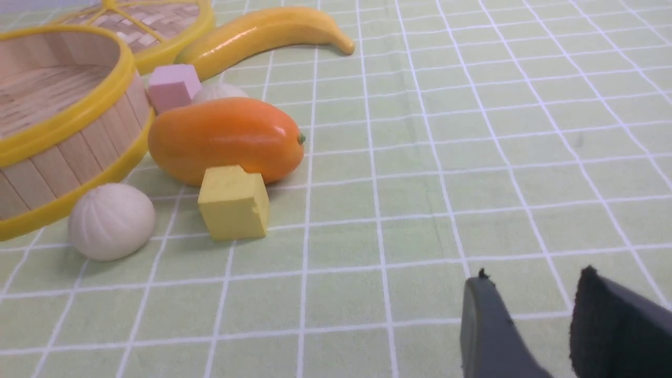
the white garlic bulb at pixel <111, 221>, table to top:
3.9cm
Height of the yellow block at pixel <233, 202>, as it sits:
3.4cm
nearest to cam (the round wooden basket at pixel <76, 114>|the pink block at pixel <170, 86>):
The round wooden basket
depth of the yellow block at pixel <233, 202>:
29.1cm
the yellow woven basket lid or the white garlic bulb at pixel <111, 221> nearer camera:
The white garlic bulb
